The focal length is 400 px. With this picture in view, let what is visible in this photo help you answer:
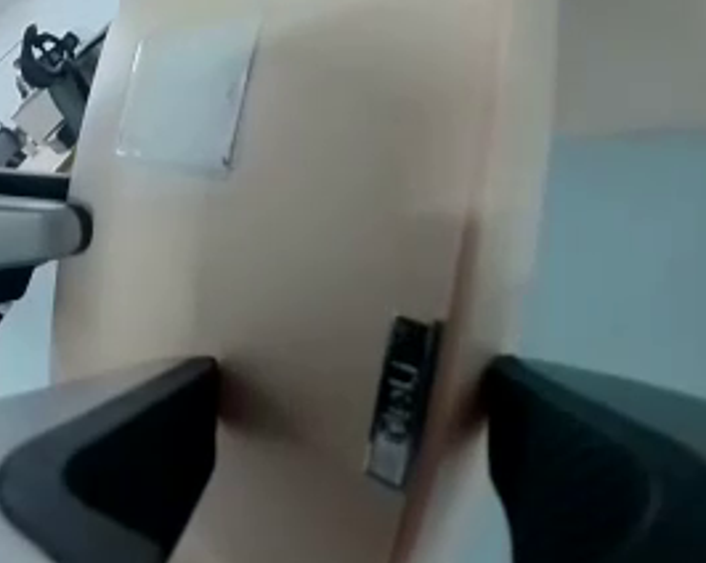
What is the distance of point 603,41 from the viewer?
212mm

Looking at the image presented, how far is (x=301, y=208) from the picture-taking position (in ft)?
0.299

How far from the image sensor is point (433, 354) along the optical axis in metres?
0.076

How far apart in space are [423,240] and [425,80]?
0.032 m

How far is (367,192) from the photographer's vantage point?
8.1 centimetres

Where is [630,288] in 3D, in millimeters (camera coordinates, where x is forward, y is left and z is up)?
(226, -172, -13)

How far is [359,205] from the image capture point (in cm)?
8.2

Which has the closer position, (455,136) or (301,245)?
(455,136)

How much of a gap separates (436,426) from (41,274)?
88.0cm

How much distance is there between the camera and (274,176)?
9.4cm

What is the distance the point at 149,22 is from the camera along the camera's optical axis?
0.116 metres

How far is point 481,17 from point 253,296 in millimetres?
83

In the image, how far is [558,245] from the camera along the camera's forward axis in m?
0.264

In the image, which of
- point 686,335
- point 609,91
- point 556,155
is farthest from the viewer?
point 556,155

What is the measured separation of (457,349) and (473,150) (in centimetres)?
3.7

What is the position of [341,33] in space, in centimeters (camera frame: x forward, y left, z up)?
(8.1, 0.3, 5.8)

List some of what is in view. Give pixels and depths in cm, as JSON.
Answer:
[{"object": "box", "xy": [280, 258], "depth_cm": 9.6}]

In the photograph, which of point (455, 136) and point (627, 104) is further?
point (627, 104)
